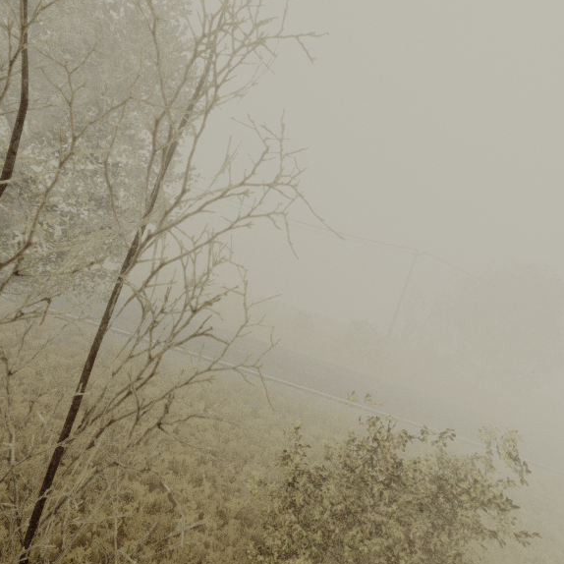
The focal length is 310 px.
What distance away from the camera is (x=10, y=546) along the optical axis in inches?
238

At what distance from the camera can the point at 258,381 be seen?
17473 mm

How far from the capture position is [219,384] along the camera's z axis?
15.4 meters

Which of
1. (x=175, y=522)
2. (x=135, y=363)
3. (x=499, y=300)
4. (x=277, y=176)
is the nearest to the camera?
(x=277, y=176)

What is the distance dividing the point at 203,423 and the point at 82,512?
531 cm

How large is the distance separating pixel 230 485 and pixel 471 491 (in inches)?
254

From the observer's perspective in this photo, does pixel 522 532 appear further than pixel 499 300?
No

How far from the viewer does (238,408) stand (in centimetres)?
1375

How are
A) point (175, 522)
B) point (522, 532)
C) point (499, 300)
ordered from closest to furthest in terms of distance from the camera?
point (522, 532) → point (175, 522) → point (499, 300)

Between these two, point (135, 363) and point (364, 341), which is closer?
point (135, 363)

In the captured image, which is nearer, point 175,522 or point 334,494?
point 334,494

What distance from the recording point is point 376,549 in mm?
6105

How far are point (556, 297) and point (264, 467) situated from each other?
30578 mm

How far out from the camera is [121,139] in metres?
9.85

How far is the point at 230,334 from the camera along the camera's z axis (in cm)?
2388

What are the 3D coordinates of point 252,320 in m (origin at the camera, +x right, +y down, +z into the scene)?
(-2.91, 3.78, 30.08)

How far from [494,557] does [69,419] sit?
12.6 m

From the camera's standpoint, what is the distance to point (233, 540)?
24.2ft

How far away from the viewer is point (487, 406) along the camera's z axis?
29622mm

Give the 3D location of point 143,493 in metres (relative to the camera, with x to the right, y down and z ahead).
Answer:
(-3.50, 5.38, 7.80)

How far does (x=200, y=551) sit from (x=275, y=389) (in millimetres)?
10453
